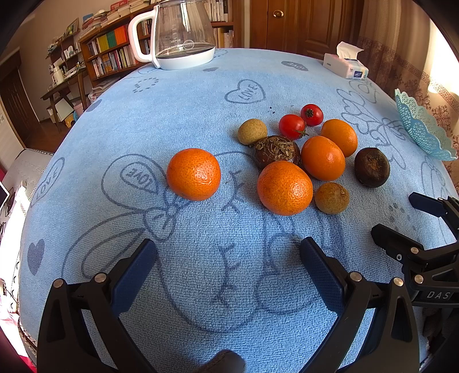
(1) What does the orange at 284,187 measure across, in millimetres?
Solution: 38
(2) The white handle at 142,57 and the blue cloth at 228,281: which is further from the camera?
Solution: white handle
(3) For this photo, is the dark brown round fruit at 372,166 or the orange at 284,187 closer to the camera?
Solution: orange
